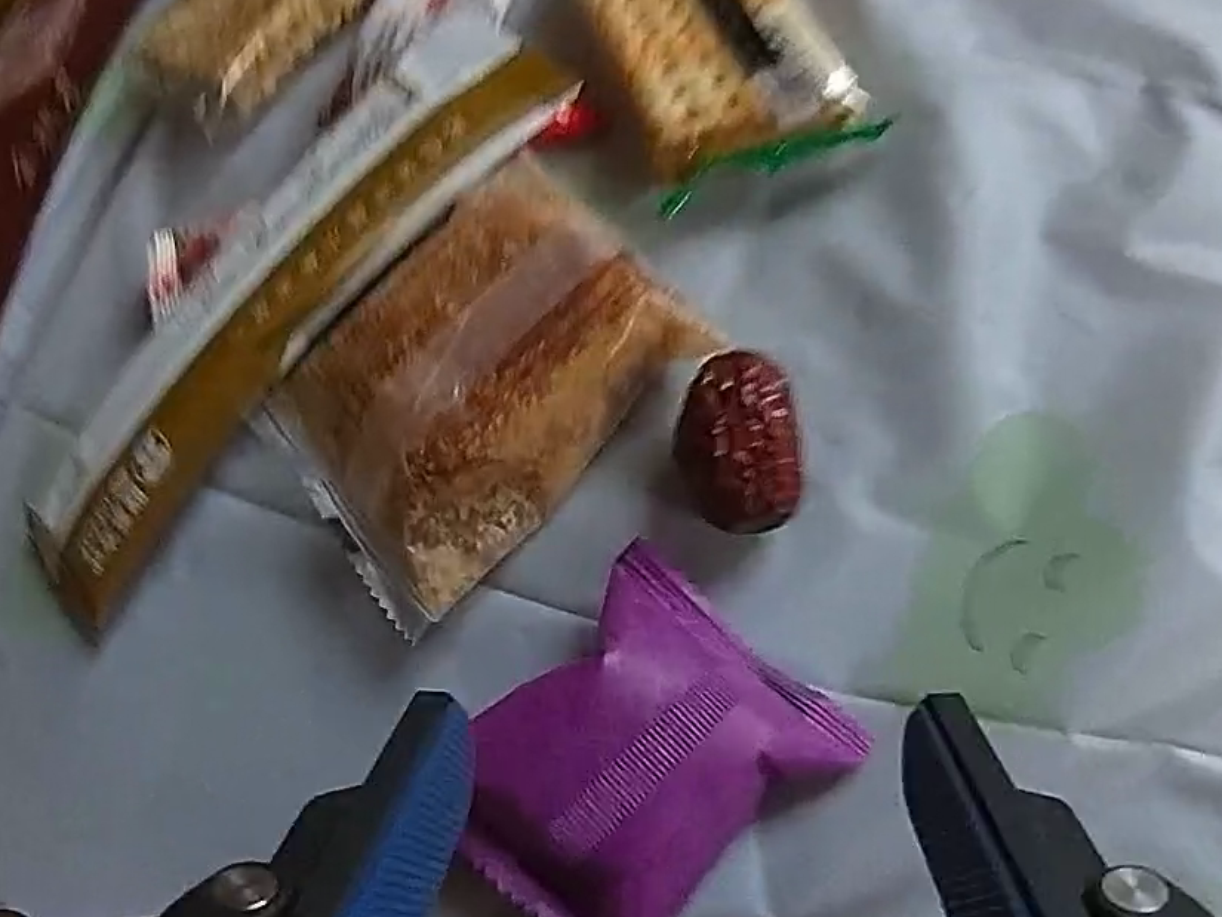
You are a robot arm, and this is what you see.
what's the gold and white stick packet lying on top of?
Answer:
It lies across the edge of a clear-wrapped brown snack.
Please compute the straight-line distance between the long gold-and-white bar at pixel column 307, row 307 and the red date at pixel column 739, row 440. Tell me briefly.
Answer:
Roughly 100 mm in a straight line.
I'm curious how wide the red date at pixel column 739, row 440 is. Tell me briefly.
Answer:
About 24 mm, judging by the image.
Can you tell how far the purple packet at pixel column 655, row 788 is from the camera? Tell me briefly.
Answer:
Somewhere near 134 mm.
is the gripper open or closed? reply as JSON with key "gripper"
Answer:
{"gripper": "open"}
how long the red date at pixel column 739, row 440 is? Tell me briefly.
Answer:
That's around 34 mm.
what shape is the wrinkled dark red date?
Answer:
It is a rounded oval.
